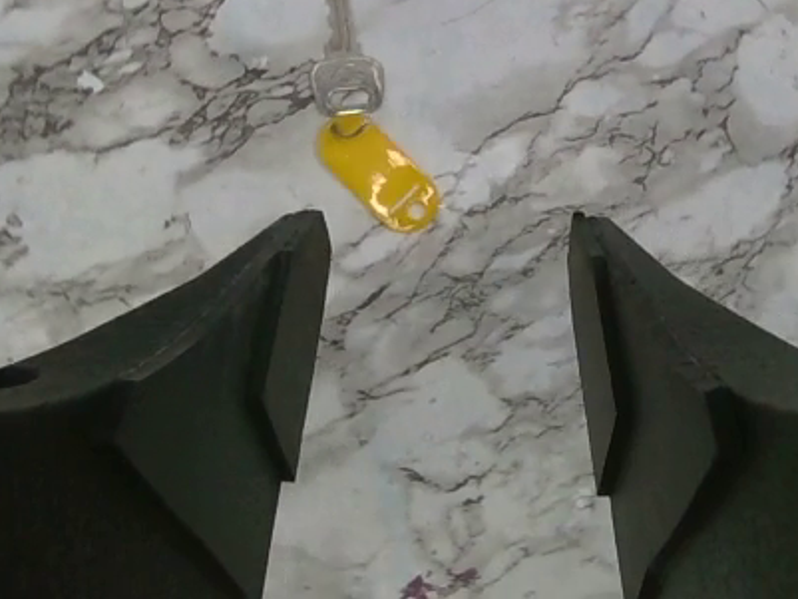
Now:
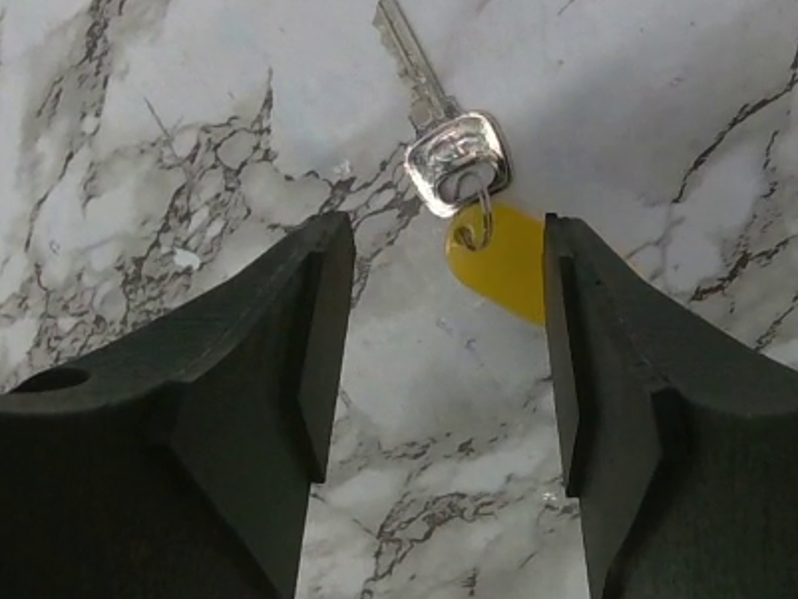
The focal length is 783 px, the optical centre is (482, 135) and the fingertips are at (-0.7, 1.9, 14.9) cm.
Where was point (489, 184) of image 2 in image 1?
[364, 104]
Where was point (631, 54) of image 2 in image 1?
[475, 62]
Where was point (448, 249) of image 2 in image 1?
[318, 137]
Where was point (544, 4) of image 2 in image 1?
[435, 15]
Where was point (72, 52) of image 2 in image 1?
out of view
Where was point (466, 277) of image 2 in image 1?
[325, 158]
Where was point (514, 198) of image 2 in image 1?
[377, 118]
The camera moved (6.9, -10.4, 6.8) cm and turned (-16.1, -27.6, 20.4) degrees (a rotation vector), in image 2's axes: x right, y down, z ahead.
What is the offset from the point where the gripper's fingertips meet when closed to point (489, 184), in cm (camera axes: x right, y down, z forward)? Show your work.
Same point in image 1: (364, 104)
Lens distortion: small
Corrected for the turn = (364, 104) rotated by (16.1, 27.6, -20.4) degrees = (703, -154)
Parallax in y = -154 − 184 = -338 px
Pixels from centre = -154 − 135 = -289 px
Depth = (focal length × move down − pixels from centre × move ahead) / parallax = (783 × (-10.4) − (-289) × 6.8) / (-338) = (-8143.2 − (-1965.2)) / (-338) = -6178 / (-338) = 18.3 cm
Right of the camera = (x − centre x) × depth / focal length = (489 − 482) × 18.3 / 783 = 0.2 cm
Down from the camera = (y − centre y) × depth / focal length = (184 − 135) × 18.3 / 783 = 1.1 cm
From the fingertips = (right, down, depth) − fingertips = (0.2, 1.1, 18.3) − (-0.7, 1.9, 14.9) = (0.9, -0.8, 3.4) cm
If I closed now, would that point be between the fingertips? no
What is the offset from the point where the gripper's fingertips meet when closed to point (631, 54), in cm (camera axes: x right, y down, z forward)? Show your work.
Same point in image 1: (475, 62)
Lens distortion: small
Corrected for the turn = (475, 62) rotated by (16.1, 27.6, -20.4) degrees = (814, -262)
Parallax in y = -262 − 54 = -316 px
Pixels from centre = -262 − 135 = -397 px
Depth = (focal length × move down − pixels from centre × move ahead) / parallax = (783 × (-10.4) − (-397) × 6.8) / (-316) = (-8143.2 − (-2699.6)) / (-316) = -5443.6 / (-316) = 17.2 cm
Right of the camera = (x − centre x) × depth / focal length = (631 − 482) × 17.2 / 783 = 3.3 cm
Down from the camera = (y − centre y) × depth / focal length = (54 − 135) × 17.2 / 783 = -1.8 cm
From the fingertips = (right, down, depth) − fingertips = (3.3, -1.8, 17.2) − (-0.7, 1.9, 14.9) = (4.0, -3.7, 2.3) cm
If I closed now, would that point be between the fingertips? no
